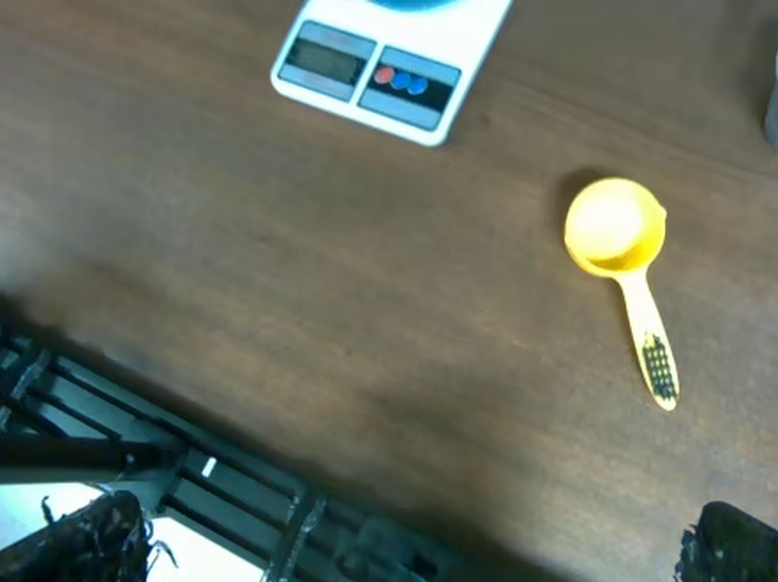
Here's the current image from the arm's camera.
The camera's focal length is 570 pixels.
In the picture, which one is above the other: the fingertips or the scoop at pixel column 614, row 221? The scoop at pixel column 614, row 221.
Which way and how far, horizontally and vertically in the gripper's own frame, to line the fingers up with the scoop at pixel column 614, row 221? Right by 128 mm; down by 32 mm.
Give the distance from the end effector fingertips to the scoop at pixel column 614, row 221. 337 mm.
